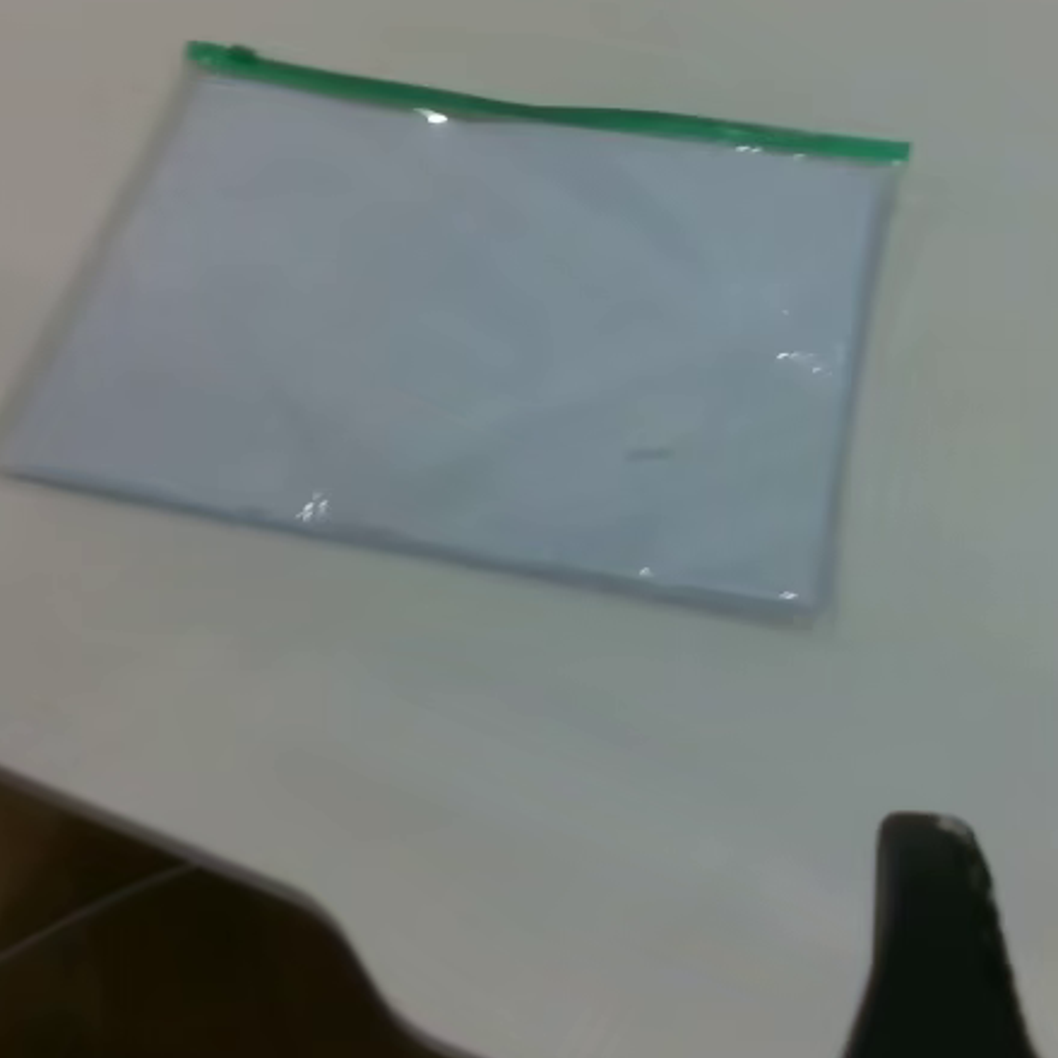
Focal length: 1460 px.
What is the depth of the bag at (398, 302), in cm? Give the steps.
Actual size ~ 31.3 cm
Edges: (95, 249), (855, 384)
Size in pixels = sqrt((855 - 95)**2 + (384 - 249)**2) = 772 px
Distance = focal length * actual size / size in pixels = 1460 * 31.3 / 772 = 59.2 cm
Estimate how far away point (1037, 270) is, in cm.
63.0
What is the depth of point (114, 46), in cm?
66.0
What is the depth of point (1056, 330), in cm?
61.3
